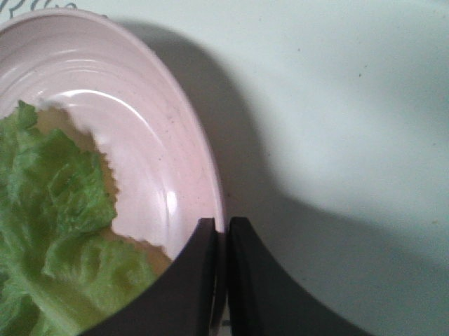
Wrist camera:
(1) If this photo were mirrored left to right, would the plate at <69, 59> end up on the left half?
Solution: No.
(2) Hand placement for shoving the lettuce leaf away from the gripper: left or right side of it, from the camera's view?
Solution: Right.
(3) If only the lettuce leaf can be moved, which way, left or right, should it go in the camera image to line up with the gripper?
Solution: Right.
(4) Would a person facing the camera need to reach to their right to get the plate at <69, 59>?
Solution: Yes.
